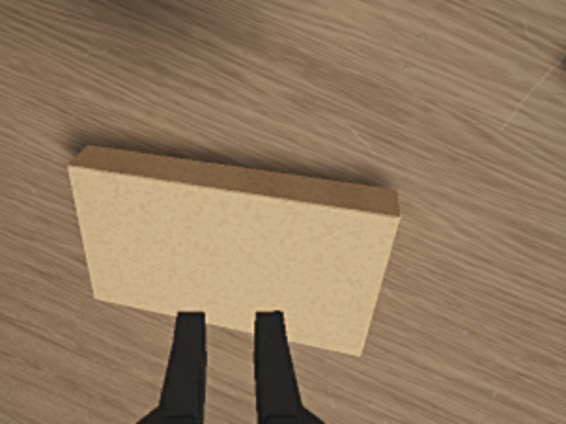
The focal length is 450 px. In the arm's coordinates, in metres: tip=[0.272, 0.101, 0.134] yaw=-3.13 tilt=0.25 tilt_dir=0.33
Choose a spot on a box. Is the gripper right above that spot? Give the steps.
Box: at (234, 243)
Spot straight below the gripper: (284, 147)
Gap right in the picture ≈ -0.021 m
Gap up in the picture ≈ -0.049 m
Picture right, in the arm's axes = (cos(yaw), sin(yaw)) = (cos(-3.13), sin(-3.13)) = (-1.000, -0.012)
Picture up, in the arm's axes = (-sin(yaw), cos(yaw)) = (0.012, -1.000)
Move = gap right × picture right + gap up × picture up = -0.021 × (-1.000, -0.012) + (-0.049) × (0.012, -1.000) = (0.020, 0.049) m
New position = tip + move = (0.272, 0.101) + (0.020, 0.049) = (0.292, 0.150) m
Length of the move = √(0.020² + 0.049²) = 0.053 m
Lined up (within 0.02 m)? 0.053 ≥ 0.02, so no
